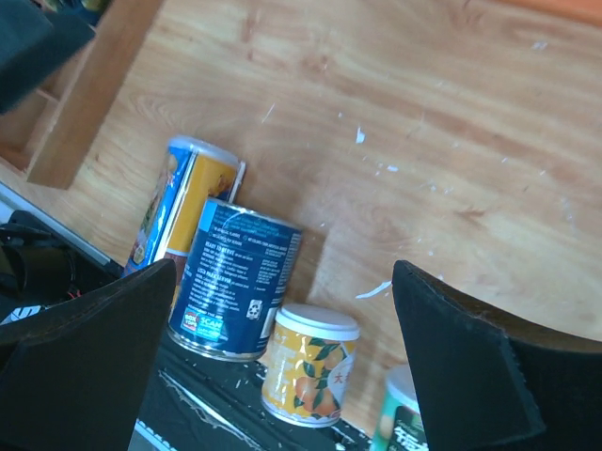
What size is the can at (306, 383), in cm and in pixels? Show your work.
True size ≈ 8.6 cm
Endpoints: (298, 425), (321, 307)
Size in pixels = √((321 − 298)² + (425 − 307)²) = 120 px
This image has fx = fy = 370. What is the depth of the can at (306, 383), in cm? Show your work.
Depth = focal length × true size / size in pixels = 370 × 8.6 / 120 = 26.5 cm
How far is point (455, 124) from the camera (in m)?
0.308
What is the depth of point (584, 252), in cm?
27.3
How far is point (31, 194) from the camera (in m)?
0.437
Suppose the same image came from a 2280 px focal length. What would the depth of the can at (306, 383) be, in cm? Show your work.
Depth = focal length × true size / size in pixels = 2280 × 8.6 / 120 = 163.4 cm
